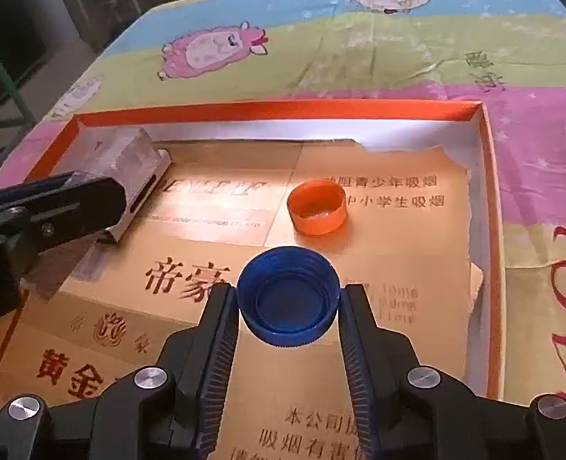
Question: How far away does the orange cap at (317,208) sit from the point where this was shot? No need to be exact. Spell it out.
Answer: Twenty-three centimetres

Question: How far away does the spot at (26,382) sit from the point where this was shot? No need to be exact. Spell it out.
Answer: Twenty centimetres

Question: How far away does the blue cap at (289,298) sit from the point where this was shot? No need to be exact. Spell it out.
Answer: Thirteen centimetres

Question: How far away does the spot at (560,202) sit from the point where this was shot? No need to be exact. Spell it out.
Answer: Twenty centimetres

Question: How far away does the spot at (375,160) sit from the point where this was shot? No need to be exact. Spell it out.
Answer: Twenty-four centimetres

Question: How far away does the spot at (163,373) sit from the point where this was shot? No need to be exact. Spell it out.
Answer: Eight centimetres

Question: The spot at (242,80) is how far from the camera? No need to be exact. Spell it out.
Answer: Thirty-four centimetres

